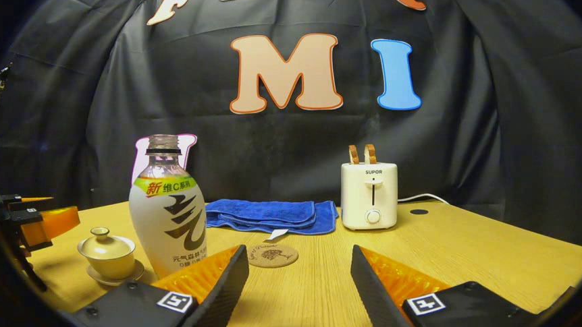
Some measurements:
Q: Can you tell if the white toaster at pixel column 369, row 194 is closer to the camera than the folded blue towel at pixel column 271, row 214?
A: yes
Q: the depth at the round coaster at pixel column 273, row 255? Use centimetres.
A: Depth: 37.0 cm.
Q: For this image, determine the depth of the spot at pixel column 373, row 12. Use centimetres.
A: Estimated at 61.8 cm.
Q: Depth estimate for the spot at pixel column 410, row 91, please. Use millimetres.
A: Maybe 638 mm.
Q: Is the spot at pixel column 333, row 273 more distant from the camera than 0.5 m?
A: no
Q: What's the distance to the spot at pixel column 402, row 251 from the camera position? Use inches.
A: Somewhere near 12.9 in.
